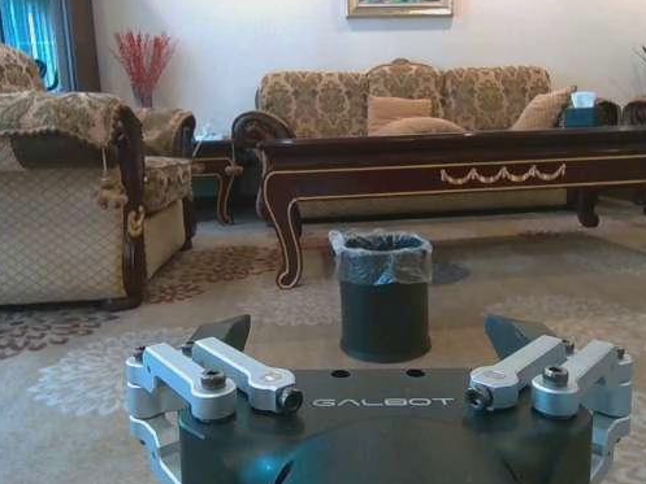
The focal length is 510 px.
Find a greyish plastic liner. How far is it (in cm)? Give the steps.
Location: (377, 258)
Opposite edges: (337, 257), (430, 257)
Apparent size = 430 - 337 = 93 px
Actual size ~ 21.9 cm
Distance = focal length * actual size / apparent size = 510 * 21.9 / 93 = 120.1 cm
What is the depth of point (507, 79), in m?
3.62
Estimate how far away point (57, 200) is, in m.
1.52
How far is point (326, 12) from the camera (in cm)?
376.2
